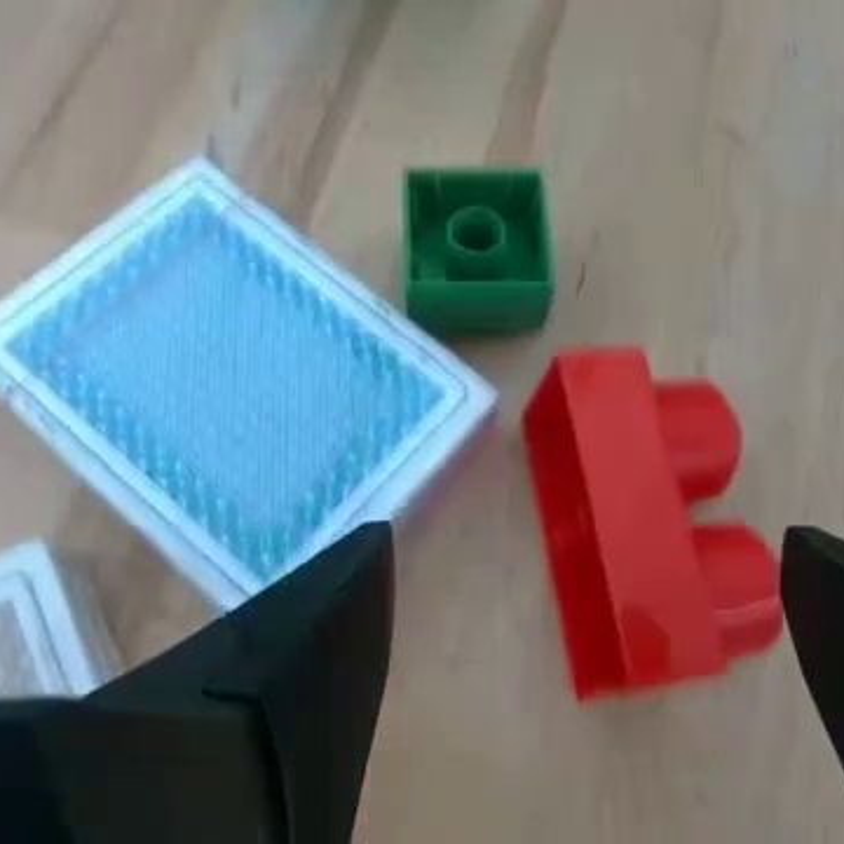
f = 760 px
shift to point the jaws at the blue-backed white-bordered card at 226,383:
Left: 7.0 cm and up: 1.1 cm.
shift to point the jaws at the small green block at 477,209:
Left: 2.1 cm and up: 4.2 cm.
shift to point the jaws at the red block at 669,594:
Right: 1.6 cm and down: 2.0 cm.
